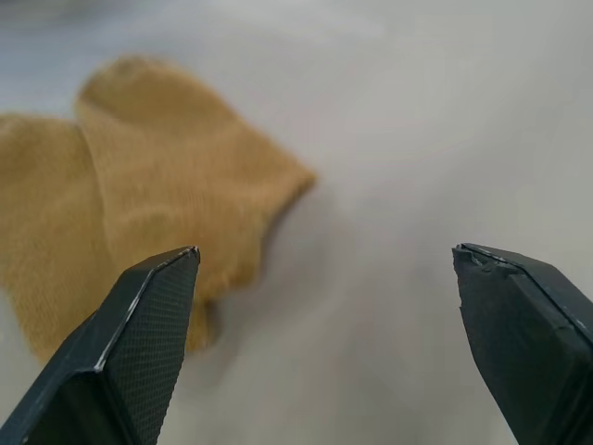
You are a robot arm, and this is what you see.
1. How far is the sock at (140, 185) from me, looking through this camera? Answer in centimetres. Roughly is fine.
I'd estimate 15cm.
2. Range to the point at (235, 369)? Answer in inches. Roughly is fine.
Roughly 5in from the viewpoint.
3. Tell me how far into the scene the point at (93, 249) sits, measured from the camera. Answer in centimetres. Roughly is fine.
14cm or so.
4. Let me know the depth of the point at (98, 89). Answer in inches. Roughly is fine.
About 8in.
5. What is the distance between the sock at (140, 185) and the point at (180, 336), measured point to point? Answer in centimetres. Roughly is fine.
~9cm
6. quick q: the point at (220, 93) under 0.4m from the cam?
Yes
